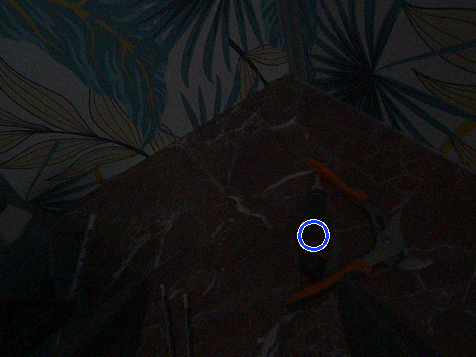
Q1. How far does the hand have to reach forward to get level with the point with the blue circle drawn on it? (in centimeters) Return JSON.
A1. {"result_cm": 14.2}

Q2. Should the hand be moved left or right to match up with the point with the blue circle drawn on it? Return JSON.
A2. {"result": "right"}

